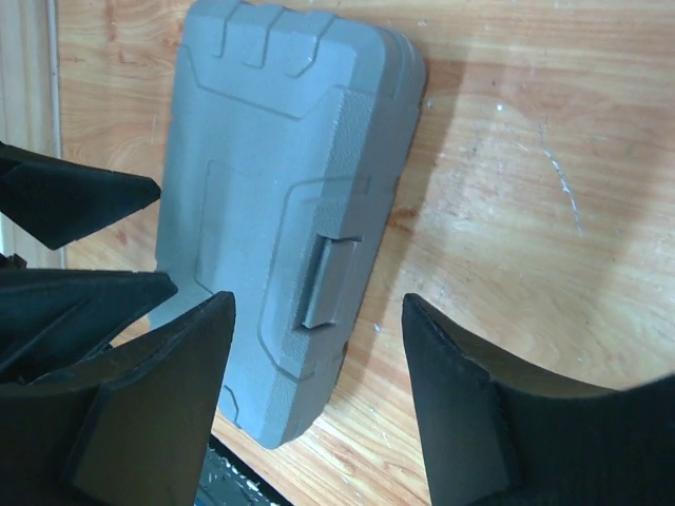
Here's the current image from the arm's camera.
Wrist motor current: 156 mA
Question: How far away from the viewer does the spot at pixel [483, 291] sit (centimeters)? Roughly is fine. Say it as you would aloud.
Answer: Seventeen centimetres.

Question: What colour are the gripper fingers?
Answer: The gripper fingers are black.

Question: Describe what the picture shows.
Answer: A closed grey plastic case lies on a wood-patterned surface, with dark gripper fingers reaching in from the left and bottom of the view.

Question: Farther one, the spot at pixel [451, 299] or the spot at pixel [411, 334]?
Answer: The spot at pixel [451, 299].

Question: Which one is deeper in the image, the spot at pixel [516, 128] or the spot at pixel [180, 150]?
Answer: The spot at pixel [180, 150].

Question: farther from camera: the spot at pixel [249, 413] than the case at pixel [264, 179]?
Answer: Yes.

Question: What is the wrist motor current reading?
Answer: The wrist motor current is 156 mA.

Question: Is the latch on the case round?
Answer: No, it's rectangular.

